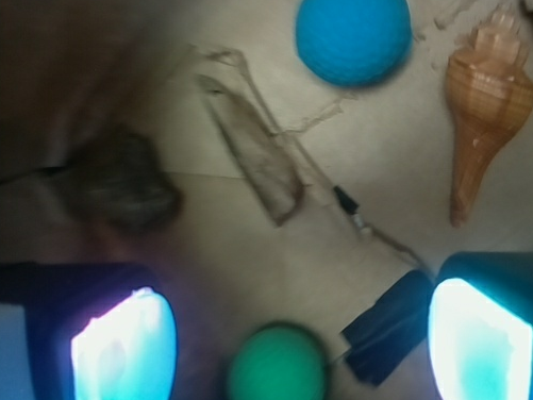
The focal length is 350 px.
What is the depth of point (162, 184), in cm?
14.9
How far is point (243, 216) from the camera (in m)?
0.16
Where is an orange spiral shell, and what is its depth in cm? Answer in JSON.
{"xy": [484, 104], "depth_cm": 11.7}
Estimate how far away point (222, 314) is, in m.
0.17
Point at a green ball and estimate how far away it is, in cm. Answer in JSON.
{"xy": [277, 372], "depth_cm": 13.1}
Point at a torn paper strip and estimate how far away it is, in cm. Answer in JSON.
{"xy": [250, 147], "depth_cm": 13.0}
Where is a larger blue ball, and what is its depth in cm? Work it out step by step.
Location: (353, 27)
Edge pixels: (295, 34), (410, 20)
Apparent size = sqrt((410 - 295)**2 + (34 - 20)**2) = 116 px
Real size ~ 3.9 cm
Depth = focal length * real size / apparent size = 350 * 3.9 / 116 = 11.8 cm
